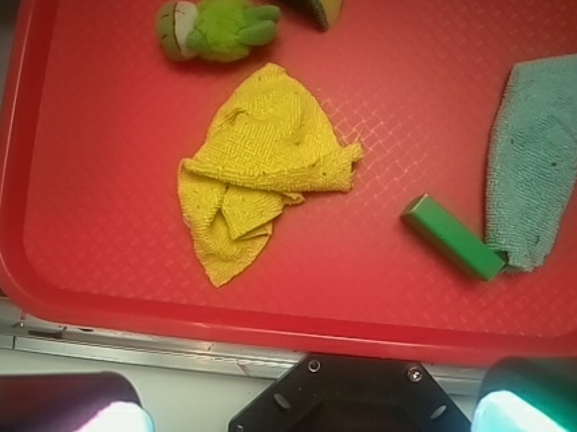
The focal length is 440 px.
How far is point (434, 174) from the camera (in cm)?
28.2
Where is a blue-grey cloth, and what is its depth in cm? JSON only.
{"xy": [542, 157], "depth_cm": 26.7}
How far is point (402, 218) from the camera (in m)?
0.281
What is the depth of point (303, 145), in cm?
27.6
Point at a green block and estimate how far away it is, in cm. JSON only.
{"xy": [451, 237], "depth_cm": 25.3}
